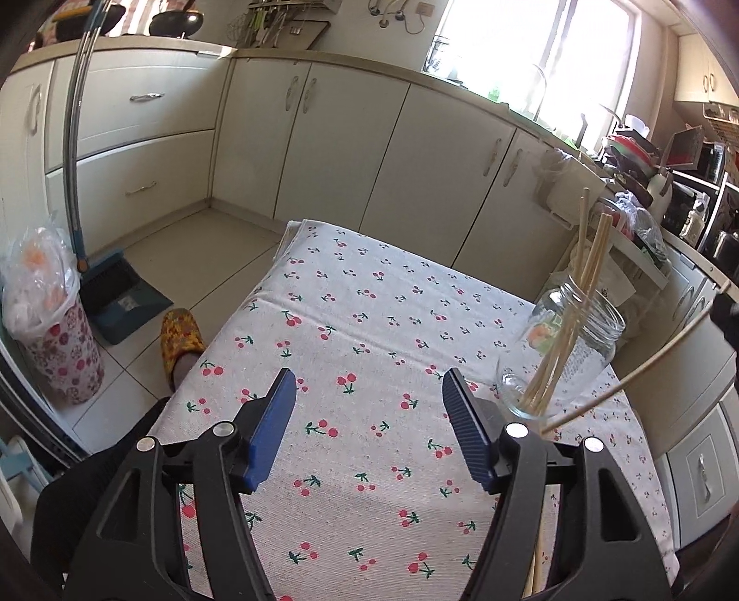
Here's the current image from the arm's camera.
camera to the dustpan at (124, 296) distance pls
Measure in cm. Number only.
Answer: 56.2
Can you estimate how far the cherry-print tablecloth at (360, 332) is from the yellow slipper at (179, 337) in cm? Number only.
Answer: 47.9
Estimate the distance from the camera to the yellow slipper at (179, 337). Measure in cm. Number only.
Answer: 50.6
